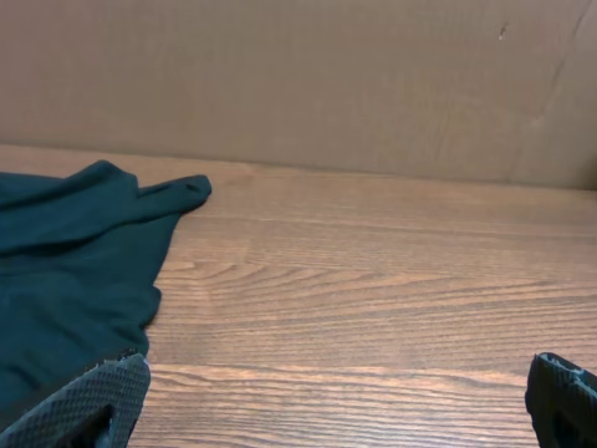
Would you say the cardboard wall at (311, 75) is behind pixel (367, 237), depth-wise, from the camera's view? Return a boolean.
true
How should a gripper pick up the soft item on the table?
Pinch a raised fold of the fabric and lift it gently.
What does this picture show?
A dark teal cloth lies on the left of a wood-grain surface with a plain brownish wall behind it, and dark textured gripper fingertips show at the bottom corners.
